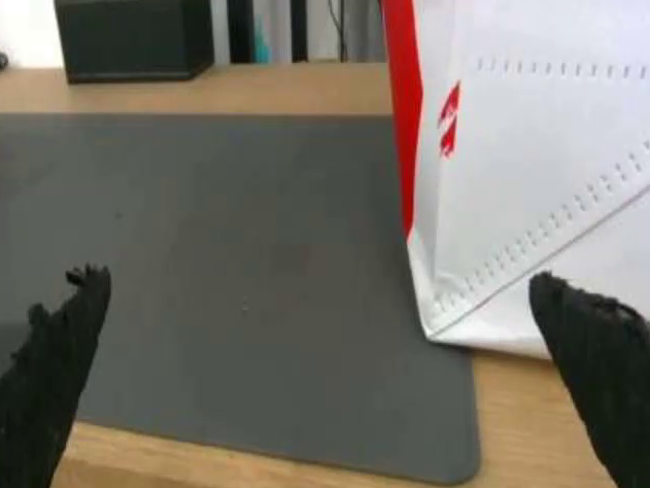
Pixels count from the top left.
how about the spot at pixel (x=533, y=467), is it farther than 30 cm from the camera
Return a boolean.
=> false
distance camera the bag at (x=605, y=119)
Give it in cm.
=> 20.2 cm
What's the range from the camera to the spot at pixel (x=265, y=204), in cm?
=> 38.7 cm
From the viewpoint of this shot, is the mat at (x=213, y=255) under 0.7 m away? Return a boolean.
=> true
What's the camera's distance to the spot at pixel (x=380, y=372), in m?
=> 0.241 m
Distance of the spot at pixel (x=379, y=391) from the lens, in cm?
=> 23.1 cm
